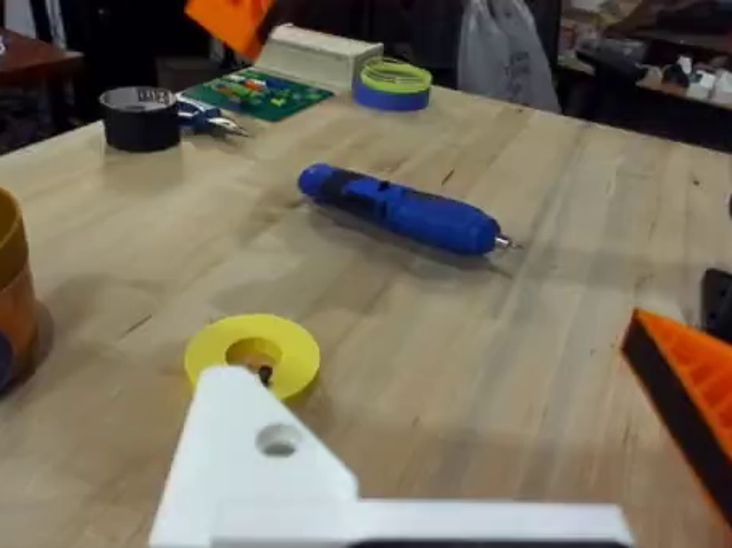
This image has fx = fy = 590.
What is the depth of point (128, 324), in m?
0.427
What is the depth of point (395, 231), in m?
0.560
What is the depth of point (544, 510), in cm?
10.1
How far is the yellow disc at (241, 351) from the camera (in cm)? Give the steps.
Actual size: about 8.7 cm
Edge pixels: (189, 343), (318, 363)
Apparent size = sqrt((318 - 189)^2 + (363 - 343)^2) = 131 px
Depth = focal length * actual size / apparent size = 590 * 8.7 / 131 = 39.2 cm
